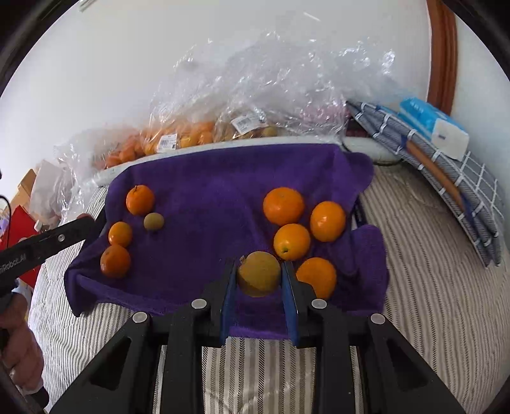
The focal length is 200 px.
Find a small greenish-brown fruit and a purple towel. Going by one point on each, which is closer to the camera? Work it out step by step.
Small greenish-brown fruit: pixel (259, 270), depth ≈ 10.6 cm
Purple towel: pixel (209, 194), depth ≈ 23.8 cm
Compare the depths: 10.6 < 23.8
Closer: small greenish-brown fruit
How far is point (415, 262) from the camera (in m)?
0.148
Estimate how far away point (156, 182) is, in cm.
26.8
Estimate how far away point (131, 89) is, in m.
0.307
